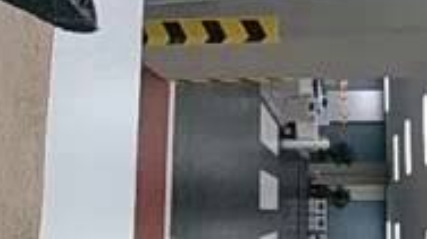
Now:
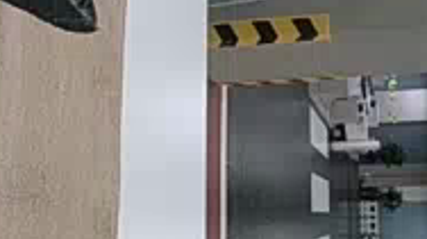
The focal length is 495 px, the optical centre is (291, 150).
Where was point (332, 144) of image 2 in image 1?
[283, 142]
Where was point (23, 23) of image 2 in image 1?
out of view
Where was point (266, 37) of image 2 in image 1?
[215, 37]
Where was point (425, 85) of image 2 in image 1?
[376, 86]
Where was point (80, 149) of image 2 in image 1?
[1, 164]
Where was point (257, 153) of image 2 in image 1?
[205, 150]
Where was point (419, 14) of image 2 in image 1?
[364, 22]
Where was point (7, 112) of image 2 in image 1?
out of view
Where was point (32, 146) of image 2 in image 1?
out of view
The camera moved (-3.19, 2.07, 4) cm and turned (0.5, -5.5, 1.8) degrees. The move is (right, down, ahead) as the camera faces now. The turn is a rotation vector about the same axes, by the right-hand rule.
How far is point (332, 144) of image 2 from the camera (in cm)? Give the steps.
In image 1: (283, 142)
Lens distortion: small
Corrected for the turn = (283, 142) rotated by (-0.5, 5.5, -1.8) degrees = (330, 146)
Shift in x = 330 - 332 = -2 px, too small to triangulate
Depth by eye: about 899.2 cm
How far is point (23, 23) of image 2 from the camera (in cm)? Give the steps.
In image 1: out of view, so can't triangulate
Depth by eye: about 29.9 cm
